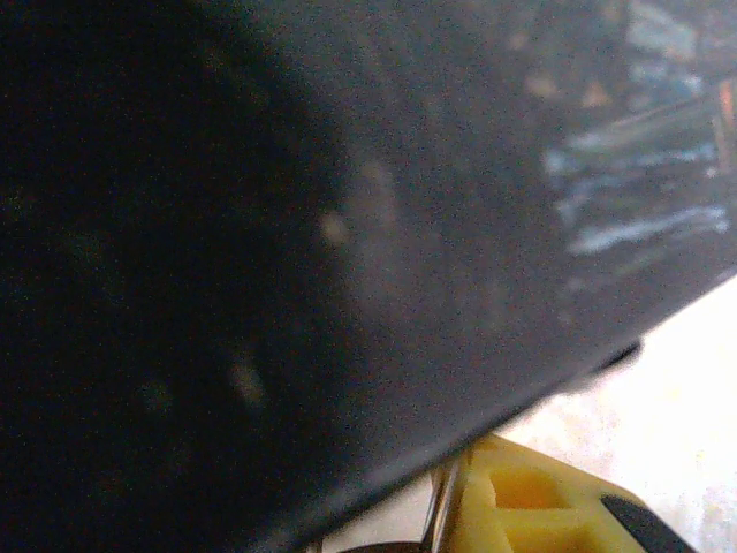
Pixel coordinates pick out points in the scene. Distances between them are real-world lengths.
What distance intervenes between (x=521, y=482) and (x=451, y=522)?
14 millimetres

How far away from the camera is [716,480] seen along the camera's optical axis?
26.8cm

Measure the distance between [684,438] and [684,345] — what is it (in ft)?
0.165

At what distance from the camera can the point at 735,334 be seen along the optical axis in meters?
0.300

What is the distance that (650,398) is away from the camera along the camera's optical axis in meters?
0.220

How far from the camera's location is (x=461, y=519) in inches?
2.35

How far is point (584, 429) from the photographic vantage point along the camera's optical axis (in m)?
0.183

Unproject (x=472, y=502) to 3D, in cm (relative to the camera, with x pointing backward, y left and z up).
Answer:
(-6.2, -1.5, -3.1)

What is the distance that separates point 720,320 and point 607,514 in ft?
0.976

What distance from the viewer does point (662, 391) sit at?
0.228 m

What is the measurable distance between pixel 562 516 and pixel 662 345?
215 millimetres

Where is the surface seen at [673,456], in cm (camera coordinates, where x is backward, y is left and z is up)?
(-23.2, -16.2, -9.1)

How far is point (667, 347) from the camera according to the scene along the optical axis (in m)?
0.235

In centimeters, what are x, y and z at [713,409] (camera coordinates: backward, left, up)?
(-26.9, -21.2, -7.8)

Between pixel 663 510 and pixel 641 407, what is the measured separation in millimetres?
57

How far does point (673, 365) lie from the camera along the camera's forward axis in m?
0.237

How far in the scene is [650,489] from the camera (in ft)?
0.706
